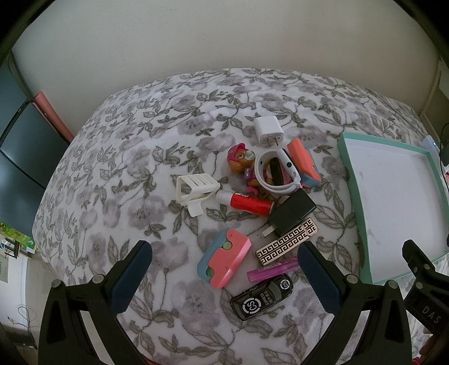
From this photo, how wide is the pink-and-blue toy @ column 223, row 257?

4.1 cm

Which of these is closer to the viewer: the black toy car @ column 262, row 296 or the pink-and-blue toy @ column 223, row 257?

The black toy car

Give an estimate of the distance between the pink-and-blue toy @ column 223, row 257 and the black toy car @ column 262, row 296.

6.2 cm

